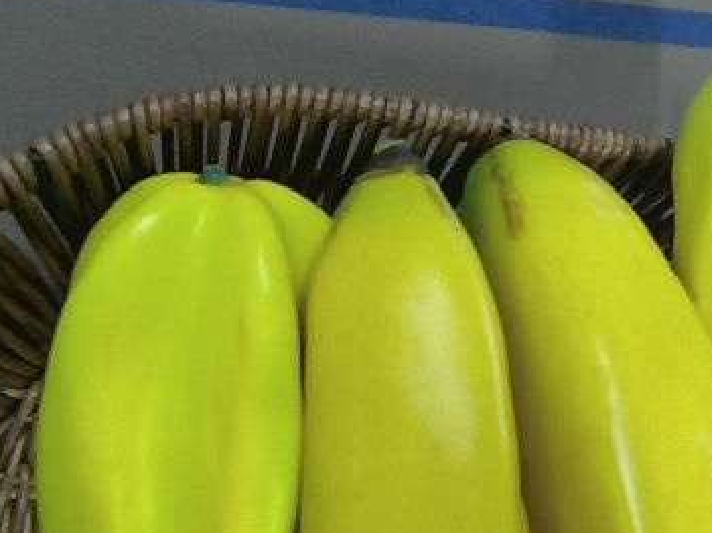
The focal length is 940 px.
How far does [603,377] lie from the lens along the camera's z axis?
15.9 centimetres

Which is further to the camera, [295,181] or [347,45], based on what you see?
[347,45]

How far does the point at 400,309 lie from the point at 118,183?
2.82 inches

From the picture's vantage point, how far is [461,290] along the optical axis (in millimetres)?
159

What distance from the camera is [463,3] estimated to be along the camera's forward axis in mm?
258

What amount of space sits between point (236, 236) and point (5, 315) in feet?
0.220

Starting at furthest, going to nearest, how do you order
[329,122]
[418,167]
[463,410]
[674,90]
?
[674,90] > [329,122] > [418,167] > [463,410]

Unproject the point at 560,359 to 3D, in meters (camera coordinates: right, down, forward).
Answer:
(0.034, 0.016, 0.161)

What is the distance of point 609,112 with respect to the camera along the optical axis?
27.8 centimetres

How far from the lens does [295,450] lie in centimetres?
16.3

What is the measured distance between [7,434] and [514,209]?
0.408 ft

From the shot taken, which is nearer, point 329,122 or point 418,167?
point 418,167

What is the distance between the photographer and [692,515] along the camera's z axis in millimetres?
153

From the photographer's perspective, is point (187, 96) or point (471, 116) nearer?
point (187, 96)

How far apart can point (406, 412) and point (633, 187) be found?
0.108 m

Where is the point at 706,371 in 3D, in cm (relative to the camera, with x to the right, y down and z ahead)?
(6.0, 1.8, 16.5)

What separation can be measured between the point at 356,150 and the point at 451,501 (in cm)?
9.0

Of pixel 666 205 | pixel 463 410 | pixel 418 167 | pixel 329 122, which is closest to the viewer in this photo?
pixel 463 410

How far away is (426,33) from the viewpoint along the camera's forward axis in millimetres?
255

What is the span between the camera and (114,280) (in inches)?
6.34

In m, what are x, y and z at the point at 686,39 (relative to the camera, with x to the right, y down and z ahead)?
(0.097, -0.067, 0.287)

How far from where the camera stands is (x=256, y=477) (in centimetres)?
16.1

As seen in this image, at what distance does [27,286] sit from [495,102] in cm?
13.7
